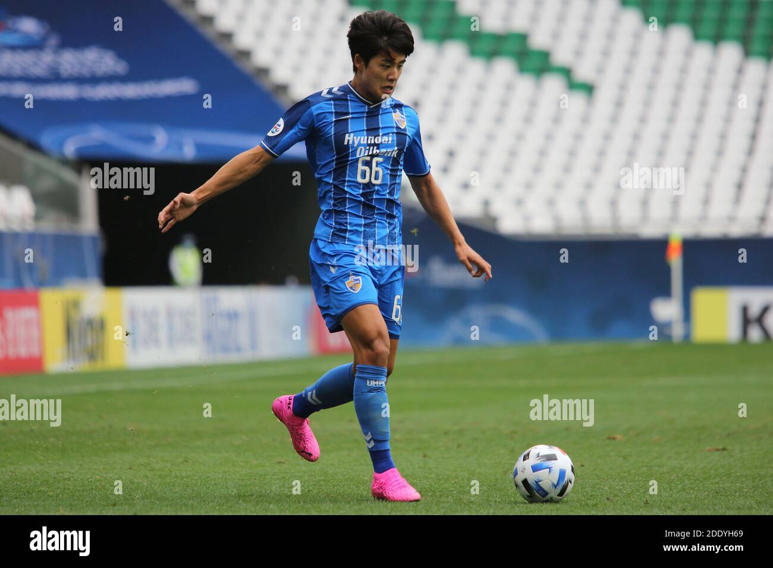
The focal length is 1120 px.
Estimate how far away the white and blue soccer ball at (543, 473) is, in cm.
507.0
